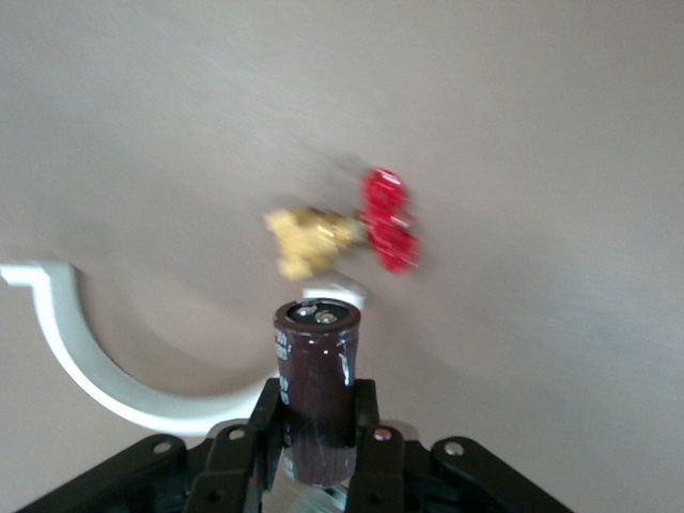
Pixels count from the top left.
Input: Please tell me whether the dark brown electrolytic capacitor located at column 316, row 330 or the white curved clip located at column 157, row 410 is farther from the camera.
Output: white curved clip
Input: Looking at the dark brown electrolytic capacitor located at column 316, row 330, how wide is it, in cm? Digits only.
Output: 2.4
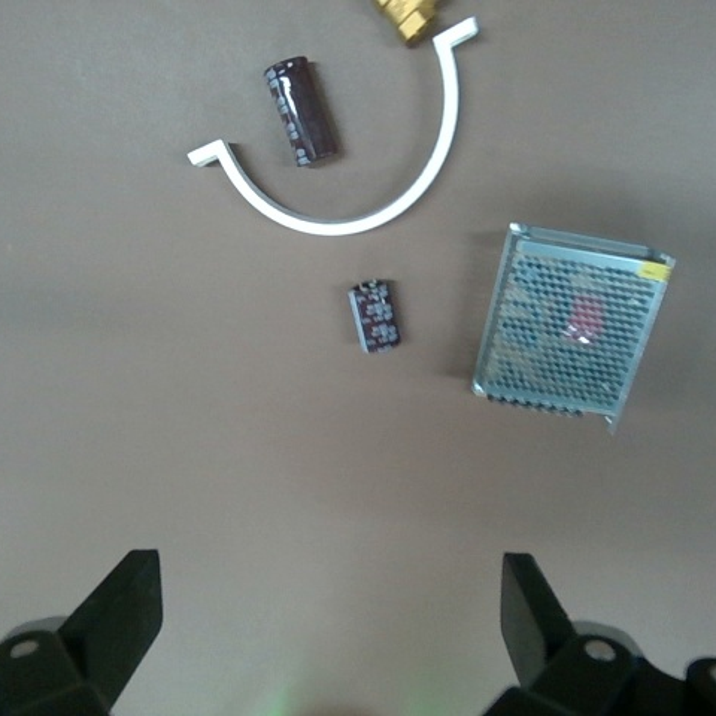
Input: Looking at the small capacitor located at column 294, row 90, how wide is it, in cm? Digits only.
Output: 2.7
